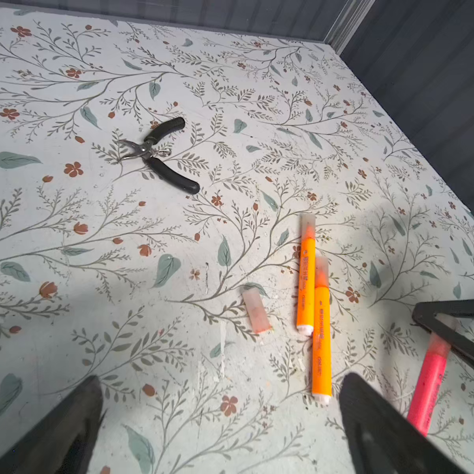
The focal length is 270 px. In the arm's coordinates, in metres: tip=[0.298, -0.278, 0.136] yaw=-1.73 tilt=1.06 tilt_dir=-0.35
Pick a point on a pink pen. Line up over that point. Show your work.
Pink pen: at (435, 361)
Spot straight below the gripper: (163, 405)
Offset right in the picture ≈ 0.228 m
Offset up in the picture ≈ 0.030 m
Picture right, in the arm's axes = (cos(yaw), sin(yaw)) = (cos(-1.73), sin(-1.73)) = (-0.159, -0.987)
Picture up, in the arm's axes = (-sin(yaw), cos(yaw)) = (0.987, -0.159)
Move = offset right * picture right + offset up * picture up = 0.228 * (-0.159, -0.987) + 0.030 * (0.987, -0.159) = (-0.007, -0.230) m
Goal = tip + move = (0.298, -0.278) + (-0.007, -0.230) = (0.291, -0.508) m
Length of the move = sqrt((-0.007)^2 + (-0.230)^2) = 0.230 m
Lined up before the move (within 0.02 m)? 0.230 >= 0.02, so no
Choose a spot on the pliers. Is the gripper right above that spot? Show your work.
Pliers: at (143, 150)
Spot straight below the gripper: (163, 405)
Offset right in the picture ≈ -0.047 m
Offset up in the picture ≈ 0.214 m
Picture right, in the arm's axes = (cos(yaw), sin(yaw)) = (cos(-1.73), sin(-1.73)) = (-0.159, -0.987)
Picture up, in the arm's axes = (-sin(yaw), cos(yaw)) = (0.987, -0.159)
Move = offset right * picture right + offset up * picture up = -0.047 * (-0.159, -0.987) + 0.214 * (0.987, -0.159) = (0.219, 0.012) m
Goal = tip + move = (0.298, -0.278) + (0.219, 0.012) = (0.517, -0.266) m
Length of the move = sqrt(0.219^2 + 0.012^2) = 0.219 m
Lined up (within 0.02 m)? 0.219 >= 0.02, so no
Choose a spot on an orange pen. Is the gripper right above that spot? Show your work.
Orange pen: at (322, 336)
Spot straight below the gripper: (163, 405)
Offset right in the picture ≈ 0.138 m
Offset up in the picture ≈ 0.050 m
Picture right, in the arm's axes = (cos(yaw), sin(yaw)) = (cos(-1.73), sin(-1.73)) = (-0.159, -0.987)
Picture up, in the arm's axes = (-sin(yaw), cos(yaw)) = (0.987, -0.159)
Move = offset right * picture right + offset up * picture up = 0.138 * (-0.159, -0.987) + 0.050 * (0.987, -0.159) = (0.027, -0.144) m
Goal = tip + move = (0.298, -0.278) + (0.027, -0.144) = (0.325, -0.422) m
Length of the move = sqrt(0.027^2 + (-0.144)^2) = 0.147 m
Lined up (within 0.02 m)? 0.147 >= 0.02, so no
